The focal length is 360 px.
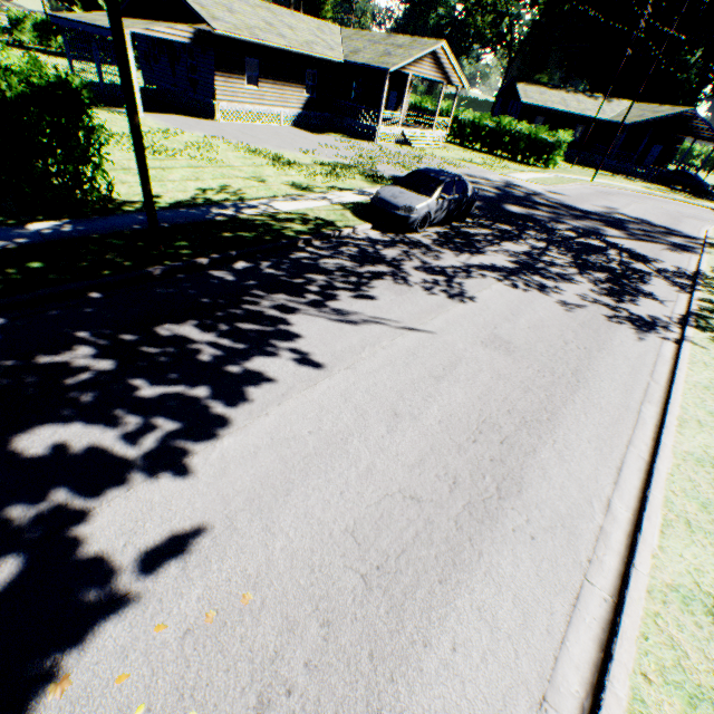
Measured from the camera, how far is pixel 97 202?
8.59m

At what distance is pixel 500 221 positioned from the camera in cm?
1514

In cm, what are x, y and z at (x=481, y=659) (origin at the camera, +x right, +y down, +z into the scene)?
(111, 269, 318)

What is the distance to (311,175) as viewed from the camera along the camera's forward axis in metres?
15.9

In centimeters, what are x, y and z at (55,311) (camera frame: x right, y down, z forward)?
(-499, -75, 590)

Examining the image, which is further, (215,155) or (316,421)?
(215,155)

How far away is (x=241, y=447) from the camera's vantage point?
445 centimetres

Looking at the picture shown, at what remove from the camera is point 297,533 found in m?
3.75

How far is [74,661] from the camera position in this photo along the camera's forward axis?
108 inches

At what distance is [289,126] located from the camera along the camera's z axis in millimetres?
26625

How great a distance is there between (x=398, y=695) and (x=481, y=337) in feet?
19.7

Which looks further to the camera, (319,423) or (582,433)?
(582,433)

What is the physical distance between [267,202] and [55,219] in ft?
18.5

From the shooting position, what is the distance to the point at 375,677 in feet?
9.71

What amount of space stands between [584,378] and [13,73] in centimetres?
1353

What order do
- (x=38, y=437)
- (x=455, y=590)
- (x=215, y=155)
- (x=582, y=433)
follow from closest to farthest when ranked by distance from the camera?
(x=455, y=590), (x=38, y=437), (x=582, y=433), (x=215, y=155)

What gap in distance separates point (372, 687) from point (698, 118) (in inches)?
2188

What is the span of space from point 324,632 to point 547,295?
377 inches

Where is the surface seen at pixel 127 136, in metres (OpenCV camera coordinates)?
(-10.17, -9.78, 15.84)

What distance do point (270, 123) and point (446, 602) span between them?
31.0m

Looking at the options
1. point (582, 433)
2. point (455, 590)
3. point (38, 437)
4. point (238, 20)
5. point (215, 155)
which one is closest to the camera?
point (455, 590)

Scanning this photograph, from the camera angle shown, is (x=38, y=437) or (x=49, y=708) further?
(x=38, y=437)

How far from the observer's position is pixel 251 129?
895 inches
